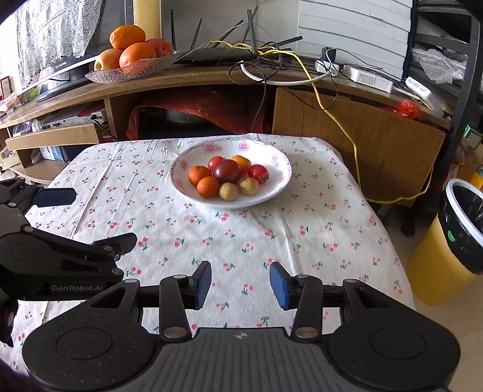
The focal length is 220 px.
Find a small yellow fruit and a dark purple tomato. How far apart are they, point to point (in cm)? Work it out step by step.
Small yellow fruit: at (249, 187), depth ≈ 29.8 cm
Dark purple tomato: at (227, 170), depth ≈ 29.9 cm
Offset in the image plane ≈ 3.7 cm
Depth offset = 29.9 - 29.8 = 0.1 cm
Straight-line distance = √(offset in the image plane² + depth offset²) = √(3.7² + 0.1²) = 3.7 cm
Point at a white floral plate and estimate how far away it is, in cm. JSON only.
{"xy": [260, 153], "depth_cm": 36.9}
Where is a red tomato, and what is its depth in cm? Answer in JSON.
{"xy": [257, 172], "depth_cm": 31.4}
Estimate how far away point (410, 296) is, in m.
0.184
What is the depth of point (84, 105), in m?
0.486
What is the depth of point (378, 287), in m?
0.203
